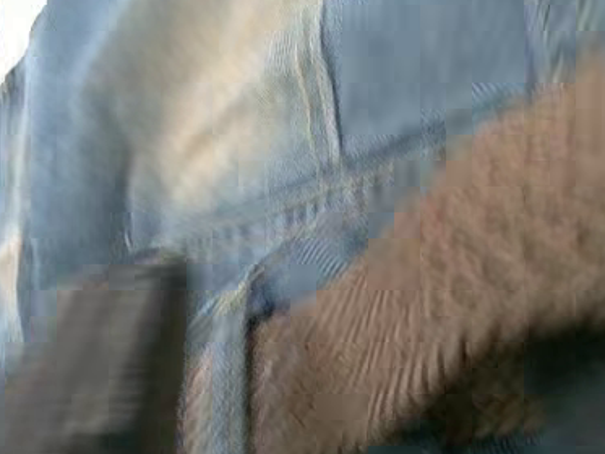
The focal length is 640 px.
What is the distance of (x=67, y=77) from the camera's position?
0.274 meters

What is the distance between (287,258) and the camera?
0.154 metres

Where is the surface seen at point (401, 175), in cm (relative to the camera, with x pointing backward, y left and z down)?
(-13.9, -2.2, -1.1)

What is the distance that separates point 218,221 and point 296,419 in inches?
3.52

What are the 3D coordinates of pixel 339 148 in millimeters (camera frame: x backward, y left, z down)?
(-155, -9, -19)

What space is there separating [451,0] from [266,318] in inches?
2.99

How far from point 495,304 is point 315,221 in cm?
8.4

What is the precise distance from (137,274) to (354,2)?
10.0 cm

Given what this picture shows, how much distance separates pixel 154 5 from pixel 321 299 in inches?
6.81

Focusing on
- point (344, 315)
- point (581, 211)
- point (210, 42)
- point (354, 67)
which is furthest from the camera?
point (210, 42)

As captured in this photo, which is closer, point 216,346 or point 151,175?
point 216,346

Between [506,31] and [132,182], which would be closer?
[506,31]

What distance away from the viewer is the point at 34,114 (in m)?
0.284

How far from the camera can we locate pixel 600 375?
6.8 cm

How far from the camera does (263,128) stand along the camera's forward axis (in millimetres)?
180

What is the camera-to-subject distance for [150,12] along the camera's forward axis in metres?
0.246

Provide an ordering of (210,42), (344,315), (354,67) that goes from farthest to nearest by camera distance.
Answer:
(210,42), (354,67), (344,315)

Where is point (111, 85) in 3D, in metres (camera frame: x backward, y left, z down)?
(-0.254, 0.076, -0.056)

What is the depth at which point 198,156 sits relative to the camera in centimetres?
20.7

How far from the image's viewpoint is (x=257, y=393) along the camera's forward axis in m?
0.119

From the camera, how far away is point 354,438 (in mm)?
103

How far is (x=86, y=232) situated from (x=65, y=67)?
7.7 cm

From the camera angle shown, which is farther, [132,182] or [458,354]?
[132,182]
